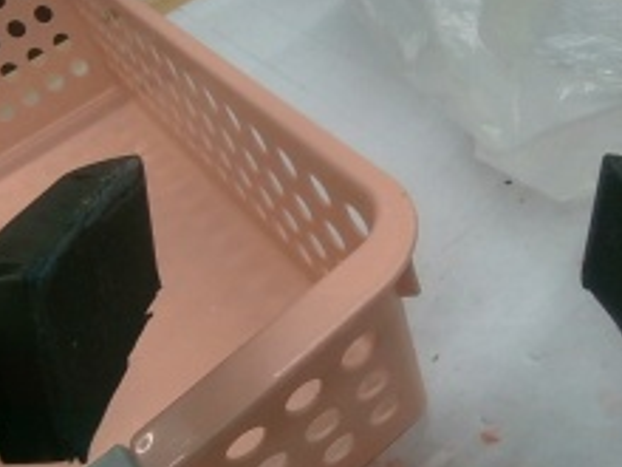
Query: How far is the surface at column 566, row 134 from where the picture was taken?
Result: 22.7 centimetres
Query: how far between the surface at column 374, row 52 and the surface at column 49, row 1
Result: 16.3 centimetres
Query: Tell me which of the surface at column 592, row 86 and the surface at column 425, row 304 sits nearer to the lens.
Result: the surface at column 425, row 304
